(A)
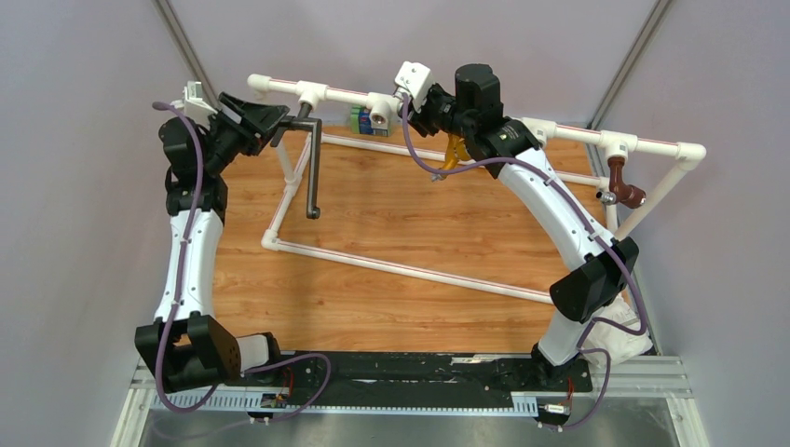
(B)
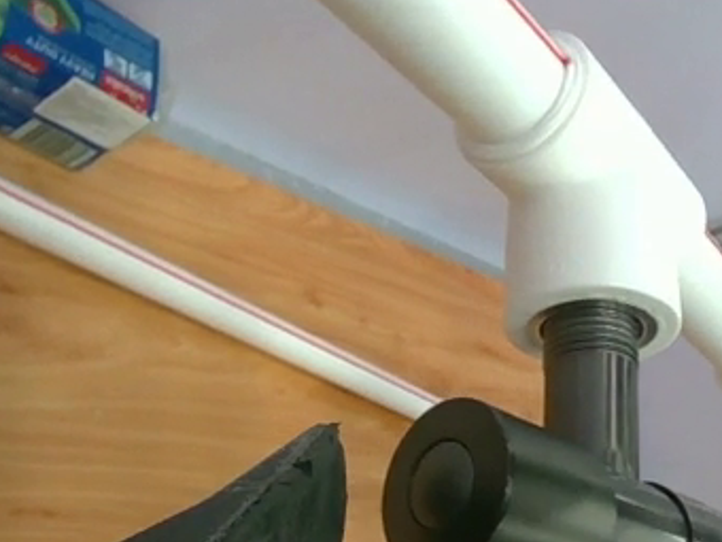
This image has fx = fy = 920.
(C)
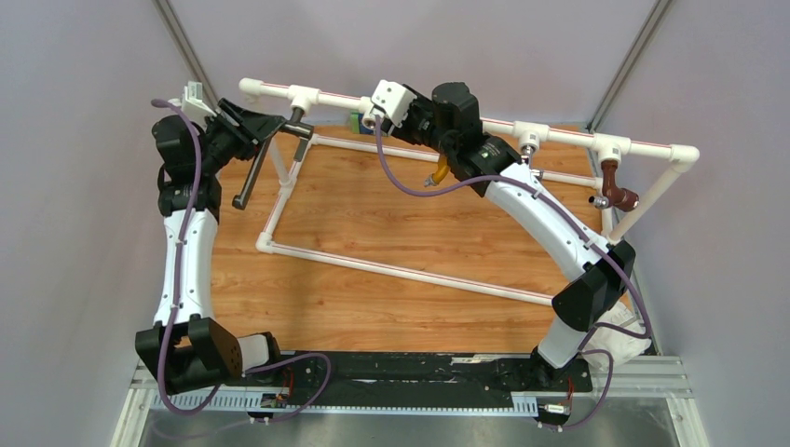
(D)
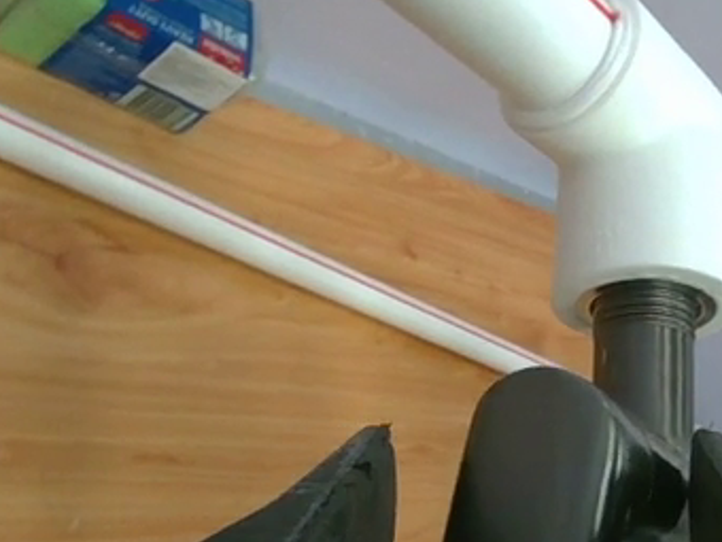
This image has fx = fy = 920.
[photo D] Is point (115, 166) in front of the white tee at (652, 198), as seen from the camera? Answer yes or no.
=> no
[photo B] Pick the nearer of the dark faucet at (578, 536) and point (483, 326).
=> Closer: the dark faucet at (578, 536)
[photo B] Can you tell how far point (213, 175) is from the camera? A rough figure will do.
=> Close to 71 cm.
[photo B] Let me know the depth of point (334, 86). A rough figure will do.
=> It's roughly 69 cm from the lens.
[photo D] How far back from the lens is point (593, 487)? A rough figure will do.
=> It's about 12 cm away.
